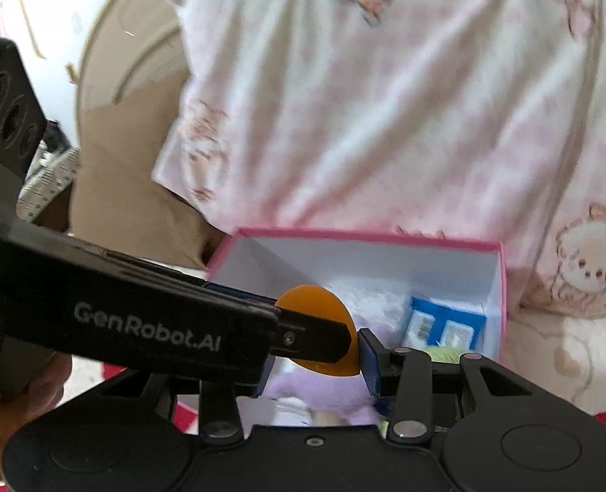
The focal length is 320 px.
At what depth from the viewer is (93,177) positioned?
61.6cm

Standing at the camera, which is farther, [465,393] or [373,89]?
[373,89]

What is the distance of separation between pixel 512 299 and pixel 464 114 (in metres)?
0.199

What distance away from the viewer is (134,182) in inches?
20.79

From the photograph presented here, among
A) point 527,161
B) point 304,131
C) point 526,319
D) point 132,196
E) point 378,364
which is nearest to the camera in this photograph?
point 378,364

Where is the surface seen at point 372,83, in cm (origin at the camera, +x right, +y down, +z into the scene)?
(7.0, -16.9, 29.4)

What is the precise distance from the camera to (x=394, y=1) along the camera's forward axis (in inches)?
9.41

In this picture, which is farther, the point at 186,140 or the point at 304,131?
the point at 186,140

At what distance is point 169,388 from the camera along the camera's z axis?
7.3 centimetres

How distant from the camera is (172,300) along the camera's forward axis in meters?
0.058

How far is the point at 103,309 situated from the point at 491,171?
1.051ft

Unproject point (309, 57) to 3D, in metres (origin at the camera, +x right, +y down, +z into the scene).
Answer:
(0.005, -0.206, 0.306)

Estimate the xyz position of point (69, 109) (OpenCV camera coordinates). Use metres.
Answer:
(-1.006, -0.603, 1.012)

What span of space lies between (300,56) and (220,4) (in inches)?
5.50

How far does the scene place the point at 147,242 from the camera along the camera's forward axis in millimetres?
543

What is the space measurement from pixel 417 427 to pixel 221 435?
0.128 ft

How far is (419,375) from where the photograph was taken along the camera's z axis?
3.00 inches

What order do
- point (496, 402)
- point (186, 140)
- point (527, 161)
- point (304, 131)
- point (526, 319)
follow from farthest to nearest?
point (186, 140)
point (304, 131)
point (526, 319)
point (527, 161)
point (496, 402)

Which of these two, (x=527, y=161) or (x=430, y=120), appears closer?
(x=527, y=161)

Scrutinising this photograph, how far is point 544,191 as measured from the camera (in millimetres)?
243

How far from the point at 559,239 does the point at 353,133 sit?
0.811 ft

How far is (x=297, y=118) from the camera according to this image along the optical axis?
347 millimetres

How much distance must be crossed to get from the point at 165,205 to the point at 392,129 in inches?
14.77
